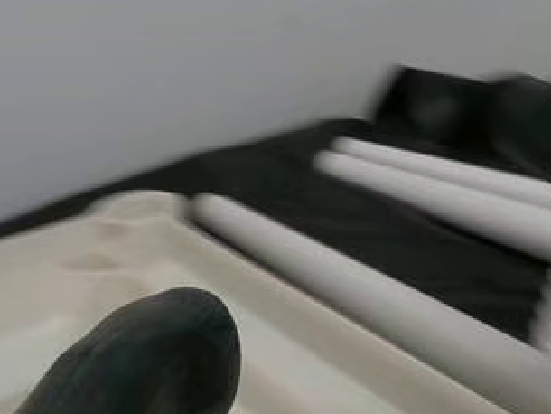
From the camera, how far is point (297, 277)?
0.40 meters

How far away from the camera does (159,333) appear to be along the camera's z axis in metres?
0.08

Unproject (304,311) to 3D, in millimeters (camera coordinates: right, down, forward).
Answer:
(15, 53, 369)

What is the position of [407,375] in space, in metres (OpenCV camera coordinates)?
(0.057, 0.073, 0.310)

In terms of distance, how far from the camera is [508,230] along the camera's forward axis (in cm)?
43.7

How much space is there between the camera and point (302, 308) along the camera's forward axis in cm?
37.1

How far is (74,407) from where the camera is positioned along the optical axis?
6.8cm

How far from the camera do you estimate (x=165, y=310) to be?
9.0cm

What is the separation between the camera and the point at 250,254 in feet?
1.45

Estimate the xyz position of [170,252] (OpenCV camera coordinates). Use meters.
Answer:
(-0.061, 0.028, 0.453)

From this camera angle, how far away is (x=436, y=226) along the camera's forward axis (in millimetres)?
478

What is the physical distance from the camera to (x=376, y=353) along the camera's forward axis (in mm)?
327
